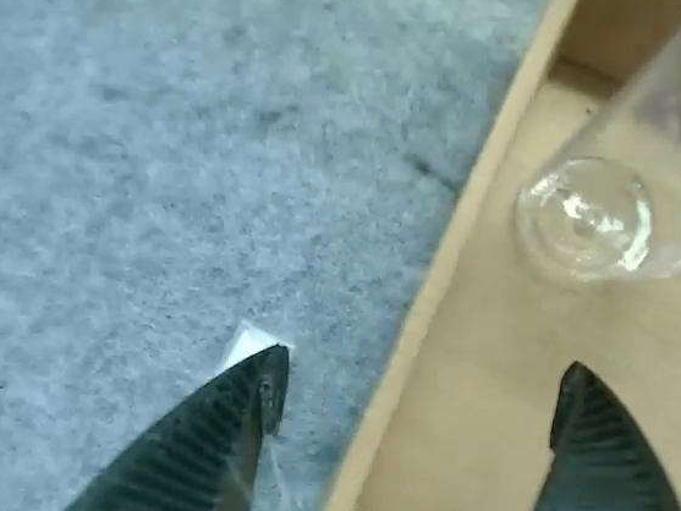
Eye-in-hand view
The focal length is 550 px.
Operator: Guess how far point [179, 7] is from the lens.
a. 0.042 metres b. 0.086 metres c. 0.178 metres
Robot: c. 0.178 metres
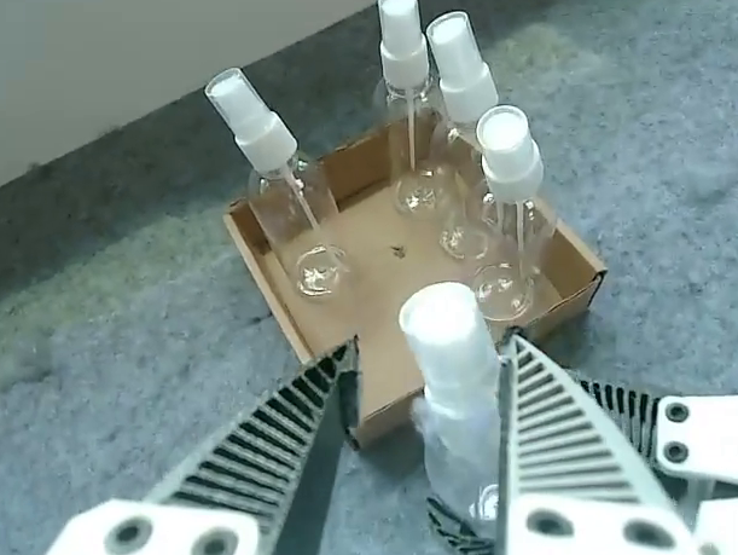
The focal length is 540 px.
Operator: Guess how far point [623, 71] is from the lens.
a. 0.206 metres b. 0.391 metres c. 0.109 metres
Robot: b. 0.391 metres
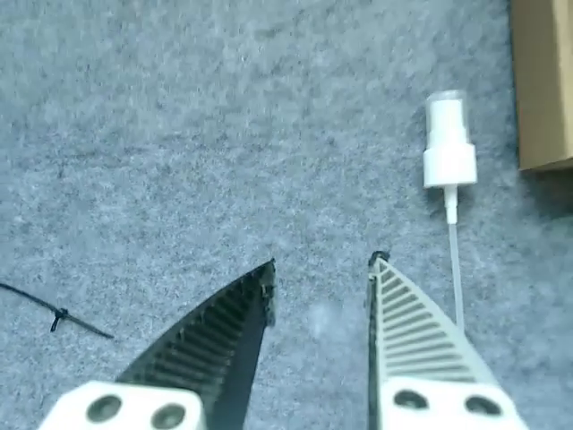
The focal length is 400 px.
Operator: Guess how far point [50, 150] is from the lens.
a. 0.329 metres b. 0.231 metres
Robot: b. 0.231 metres
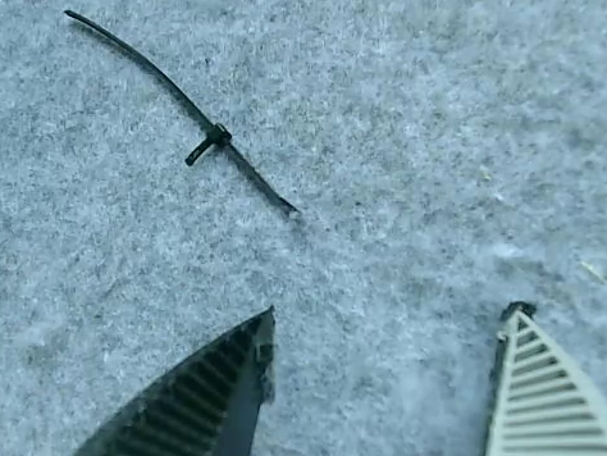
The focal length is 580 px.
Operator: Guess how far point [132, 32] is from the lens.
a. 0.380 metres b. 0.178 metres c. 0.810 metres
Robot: b. 0.178 metres
